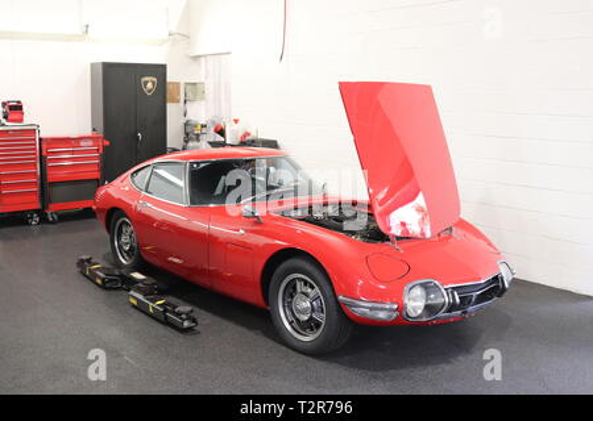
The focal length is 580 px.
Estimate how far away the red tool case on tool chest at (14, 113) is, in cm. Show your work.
Edges: (13, 99), (13, 123)
Actual size ≈ 28.5 cm
Size in pixels = 123 − 99 = 24 px
Distance = focal length × actual size ÷ size in pixels = 580 × 28.5 ÷ 24 = 688.8 cm
